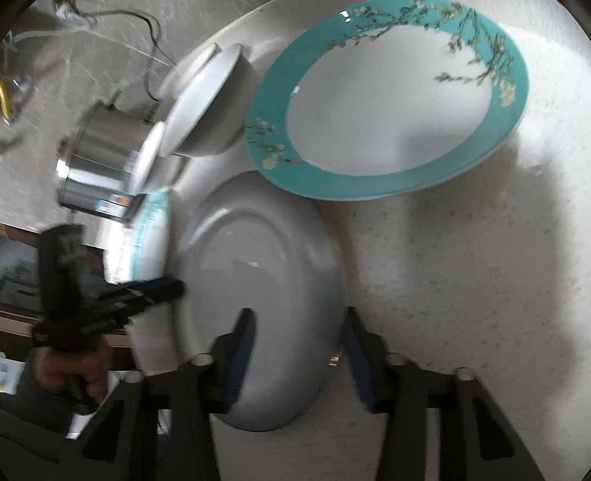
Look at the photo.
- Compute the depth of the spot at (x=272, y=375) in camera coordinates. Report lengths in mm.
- 158 mm.
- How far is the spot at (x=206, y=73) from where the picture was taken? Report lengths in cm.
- 27.7 cm.
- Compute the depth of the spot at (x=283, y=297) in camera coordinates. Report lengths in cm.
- 16.7 cm.
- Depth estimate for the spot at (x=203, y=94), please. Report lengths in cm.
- 30.2 cm.
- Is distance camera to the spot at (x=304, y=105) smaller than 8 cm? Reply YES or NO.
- NO.
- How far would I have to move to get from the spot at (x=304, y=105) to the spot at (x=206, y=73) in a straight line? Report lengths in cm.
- 20.7 cm.
